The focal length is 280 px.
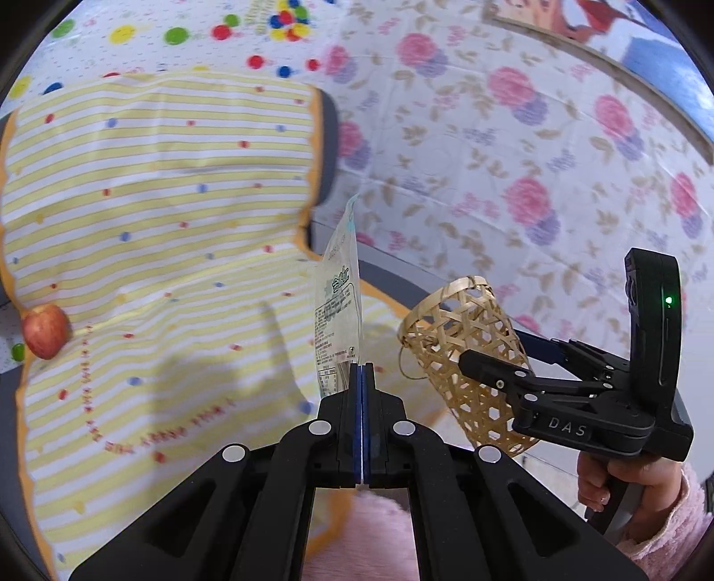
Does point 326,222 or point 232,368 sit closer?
point 232,368

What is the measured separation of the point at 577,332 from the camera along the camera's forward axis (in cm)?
52.5

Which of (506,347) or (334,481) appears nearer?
(334,481)

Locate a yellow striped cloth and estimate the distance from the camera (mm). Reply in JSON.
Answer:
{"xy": [156, 201], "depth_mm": 285}

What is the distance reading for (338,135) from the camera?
0.48 meters

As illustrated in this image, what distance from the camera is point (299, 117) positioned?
1.348ft

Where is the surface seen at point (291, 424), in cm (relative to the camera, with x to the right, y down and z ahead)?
(-6.1, 10.8, 22.7)

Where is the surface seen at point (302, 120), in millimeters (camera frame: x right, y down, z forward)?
(-105, -337, 417)

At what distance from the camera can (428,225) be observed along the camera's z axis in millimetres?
653

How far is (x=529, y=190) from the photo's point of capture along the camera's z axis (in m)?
0.48

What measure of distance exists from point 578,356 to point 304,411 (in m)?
0.24

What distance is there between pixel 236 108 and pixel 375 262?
0.55 metres

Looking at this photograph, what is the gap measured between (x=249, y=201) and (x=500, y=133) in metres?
0.54

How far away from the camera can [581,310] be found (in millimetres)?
504

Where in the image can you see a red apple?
(45,331)

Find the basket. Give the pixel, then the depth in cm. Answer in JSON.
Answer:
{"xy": [465, 326], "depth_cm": 19.6}

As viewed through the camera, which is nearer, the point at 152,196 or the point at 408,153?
the point at 152,196

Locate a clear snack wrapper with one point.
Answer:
(338, 309)

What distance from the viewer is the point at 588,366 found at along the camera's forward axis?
5.84 inches

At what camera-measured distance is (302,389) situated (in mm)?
267

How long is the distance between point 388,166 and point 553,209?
1.378 ft
